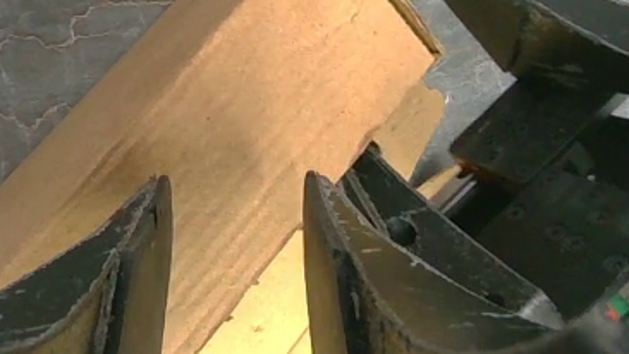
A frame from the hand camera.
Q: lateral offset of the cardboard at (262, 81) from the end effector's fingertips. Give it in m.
0.007 m right.

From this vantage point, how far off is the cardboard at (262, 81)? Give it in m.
Approx. 0.164 m.

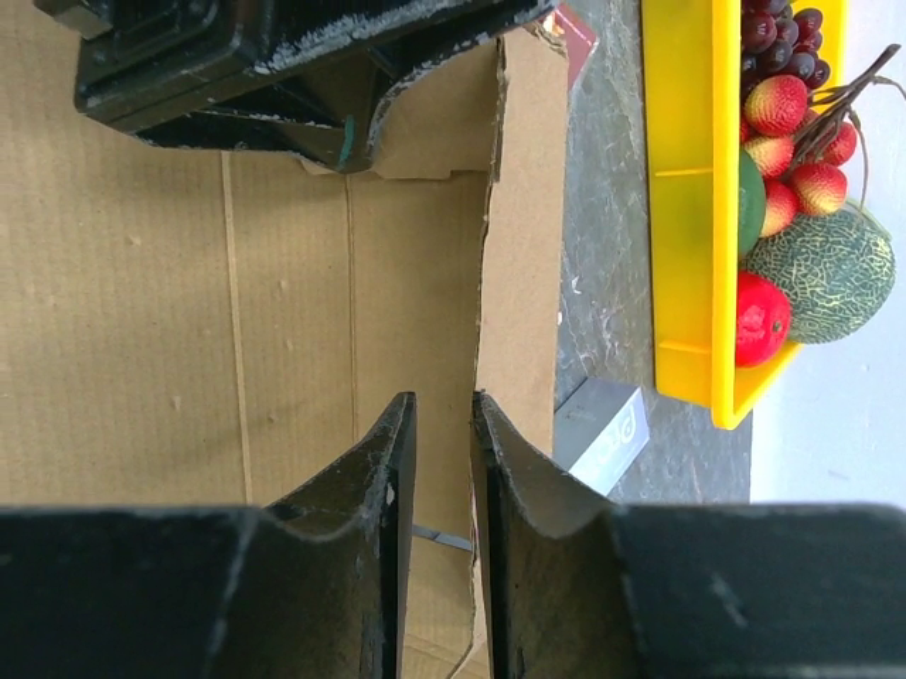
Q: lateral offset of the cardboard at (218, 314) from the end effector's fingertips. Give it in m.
0.077 m left.

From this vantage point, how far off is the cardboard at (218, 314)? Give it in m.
Approx. 0.190 m.

